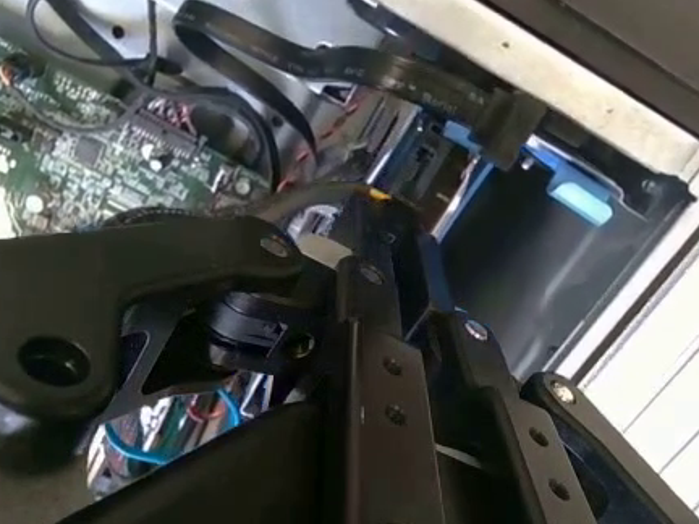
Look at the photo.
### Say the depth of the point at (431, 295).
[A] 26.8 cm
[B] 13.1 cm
[B]

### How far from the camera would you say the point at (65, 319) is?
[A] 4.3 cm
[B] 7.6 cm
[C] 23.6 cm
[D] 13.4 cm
[B]

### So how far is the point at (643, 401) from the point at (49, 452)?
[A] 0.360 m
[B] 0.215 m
[A]

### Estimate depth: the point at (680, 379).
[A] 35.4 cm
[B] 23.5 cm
[A]

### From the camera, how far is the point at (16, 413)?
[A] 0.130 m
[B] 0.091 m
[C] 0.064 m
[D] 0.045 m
[C]

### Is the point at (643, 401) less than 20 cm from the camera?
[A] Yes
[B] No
[B]

